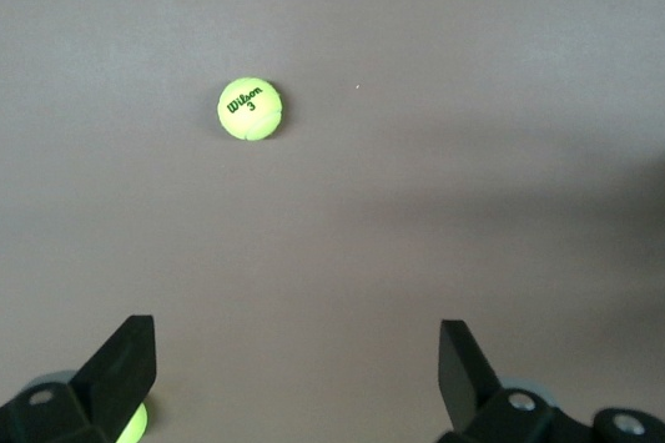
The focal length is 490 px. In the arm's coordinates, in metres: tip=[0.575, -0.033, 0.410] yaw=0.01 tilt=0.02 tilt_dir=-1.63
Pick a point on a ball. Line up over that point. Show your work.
Ball: pixel (248, 109)
Going straight down, the gripper lands at: (320, 177)
Error right in the image ≈ -0.072 m
Error up in the image ≈ 0.083 m
Image right, in the arm's axes = (cos(yaw), sin(yaw)) = (cos(0.01), sin(0.01)) = (1.000, 0.010)
Image up, in the arm's axes = (-sin(yaw), cos(yaw)) = (-0.010, 1.000)
Move = error right * image right + error up * image up = -0.072 * (1.000, 0.010) + 0.083 * (-0.010, 1.000) = (-0.073, 0.082) m
Goal = tip + move = (0.575, -0.033) + (-0.073, 0.082) = (0.502, 0.049) m
Distance to move = sqrt((-0.073)^2 + 0.082^2) = 0.110 m
Lined up before moving (within 0.02 m)? 0.110 >= 0.02, so no
